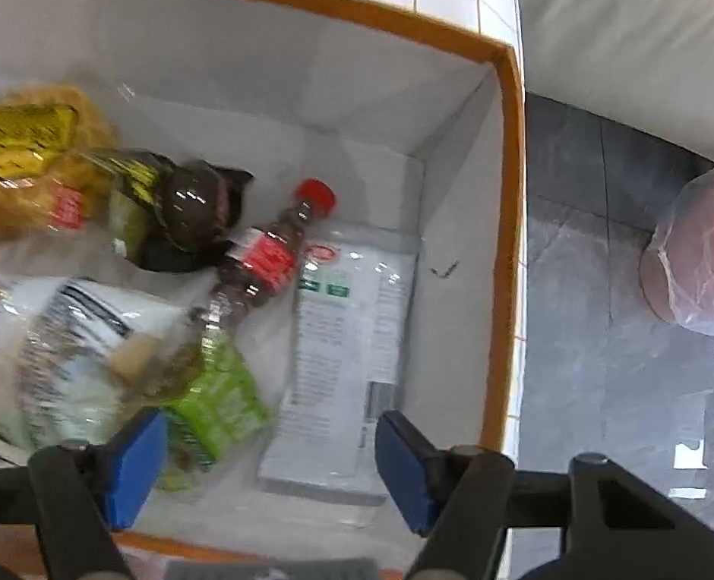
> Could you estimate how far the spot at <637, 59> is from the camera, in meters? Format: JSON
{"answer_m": 0.623}
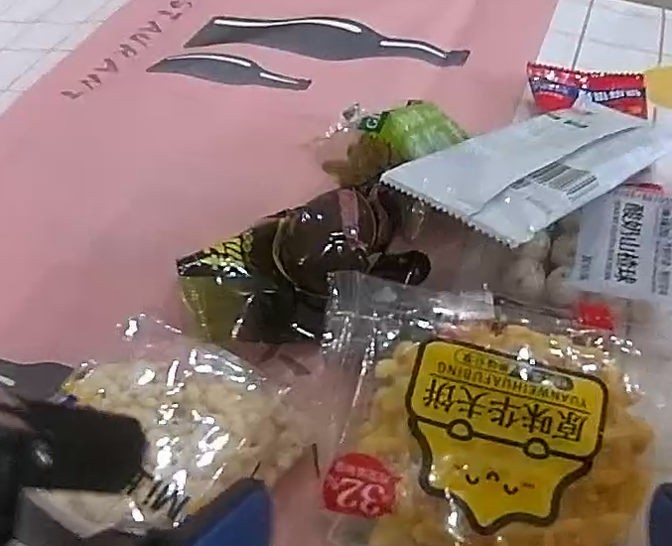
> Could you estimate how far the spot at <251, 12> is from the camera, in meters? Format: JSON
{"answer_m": 0.479}
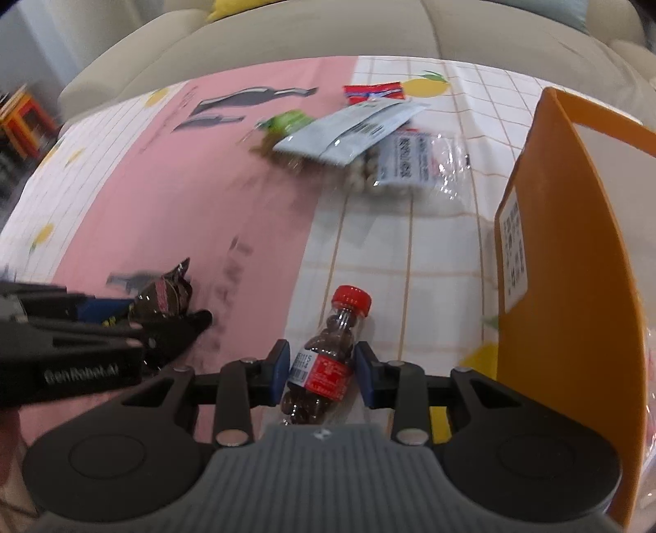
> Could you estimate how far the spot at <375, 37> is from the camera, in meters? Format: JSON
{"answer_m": 0.404}
